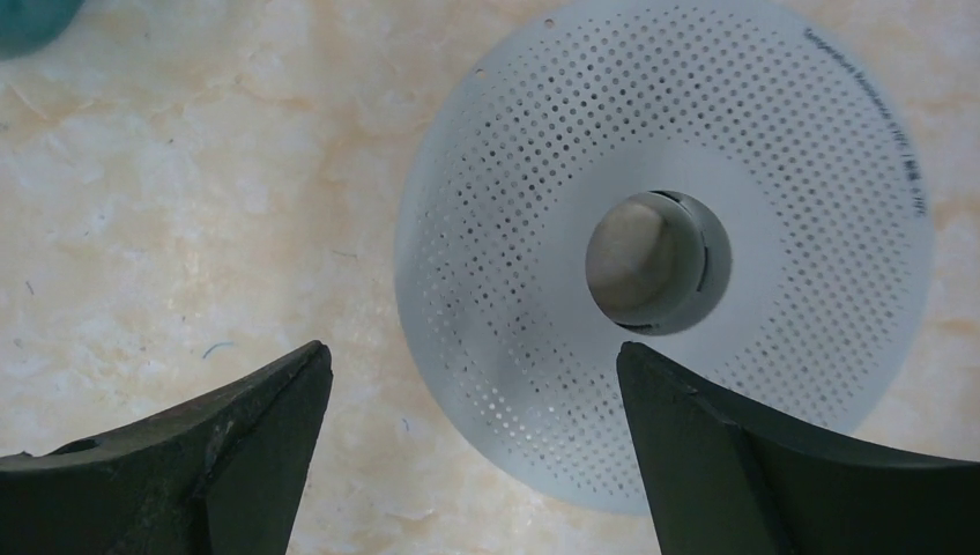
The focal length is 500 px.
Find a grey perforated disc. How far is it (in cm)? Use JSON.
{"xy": [703, 98], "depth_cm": 17.9}
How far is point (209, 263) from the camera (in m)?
0.258
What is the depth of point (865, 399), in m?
0.189
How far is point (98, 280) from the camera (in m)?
0.260
